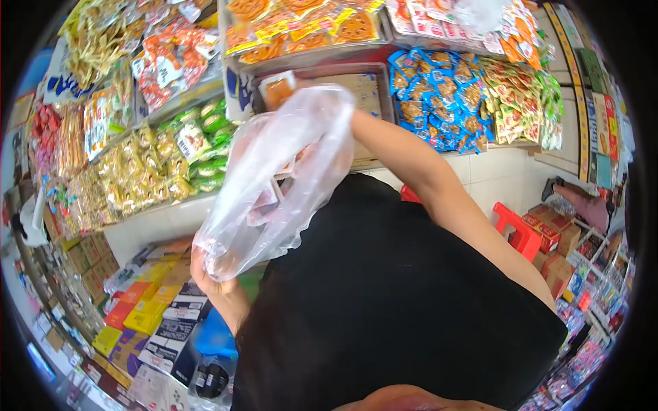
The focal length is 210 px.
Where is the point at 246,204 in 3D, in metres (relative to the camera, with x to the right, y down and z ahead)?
(-0.077, -0.007, 0.212)

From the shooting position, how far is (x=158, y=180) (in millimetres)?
452

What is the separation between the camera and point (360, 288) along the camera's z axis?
201.4 centimetres

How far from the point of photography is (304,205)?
0.25 meters

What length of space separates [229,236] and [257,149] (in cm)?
10.0

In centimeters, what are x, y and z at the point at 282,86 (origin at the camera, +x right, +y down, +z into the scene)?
(-7.8, -25.2, 36.8)

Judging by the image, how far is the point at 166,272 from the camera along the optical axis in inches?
42.62

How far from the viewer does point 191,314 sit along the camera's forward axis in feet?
2.21

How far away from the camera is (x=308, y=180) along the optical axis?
254 mm

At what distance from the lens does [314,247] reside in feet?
6.43

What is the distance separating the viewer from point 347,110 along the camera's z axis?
24.4 centimetres

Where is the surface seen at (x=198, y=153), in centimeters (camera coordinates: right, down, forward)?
(-29.9, -14.0, 44.2)

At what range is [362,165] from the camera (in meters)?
0.48
